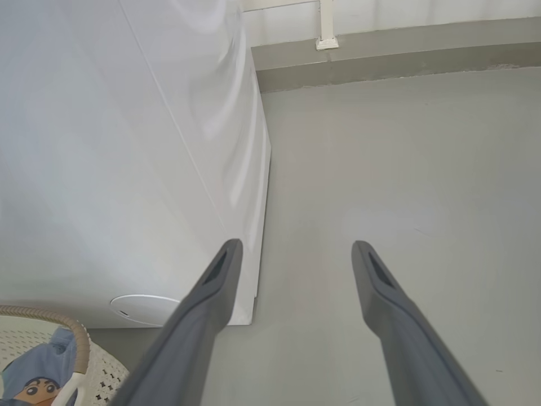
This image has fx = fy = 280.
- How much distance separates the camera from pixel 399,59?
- approximately 28.8 in
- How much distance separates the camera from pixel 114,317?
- approximately 14.1 in
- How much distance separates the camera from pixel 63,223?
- approximately 8.3 in
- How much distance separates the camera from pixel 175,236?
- approximately 8.5 in
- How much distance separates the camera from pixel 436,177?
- approximately 19.6 in
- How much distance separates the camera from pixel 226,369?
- approximately 14.2 in
